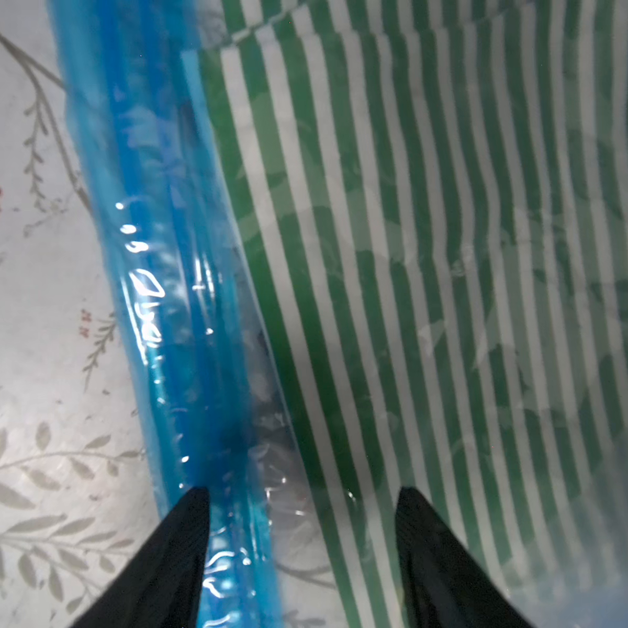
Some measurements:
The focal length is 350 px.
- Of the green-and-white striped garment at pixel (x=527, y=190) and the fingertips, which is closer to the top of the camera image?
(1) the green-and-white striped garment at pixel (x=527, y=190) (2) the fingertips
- (1) the green-and-white striped garment at pixel (x=527, y=190)
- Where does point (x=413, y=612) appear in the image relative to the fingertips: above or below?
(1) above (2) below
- (2) below
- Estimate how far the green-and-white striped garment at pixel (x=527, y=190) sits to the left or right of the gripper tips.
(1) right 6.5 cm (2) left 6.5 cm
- (1) right 6.5 cm
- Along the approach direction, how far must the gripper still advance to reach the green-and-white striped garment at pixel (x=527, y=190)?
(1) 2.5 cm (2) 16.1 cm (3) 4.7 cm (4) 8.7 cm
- (3) 4.7 cm
